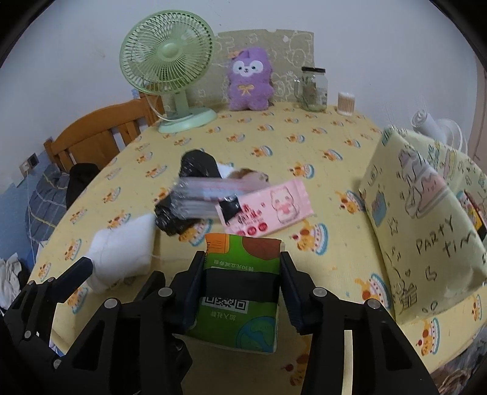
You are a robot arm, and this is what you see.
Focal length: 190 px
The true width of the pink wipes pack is 4.1 centimetres.
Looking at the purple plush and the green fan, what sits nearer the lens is the green fan.
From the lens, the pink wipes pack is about 16.9 centimetres away.
